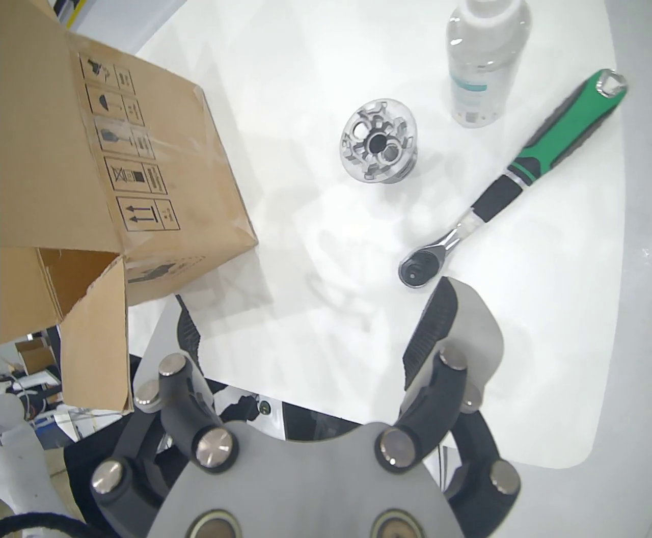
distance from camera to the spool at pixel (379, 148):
0.18 meters
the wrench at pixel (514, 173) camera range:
0.17 meters
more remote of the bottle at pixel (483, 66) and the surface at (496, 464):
The bottle at pixel (483, 66)
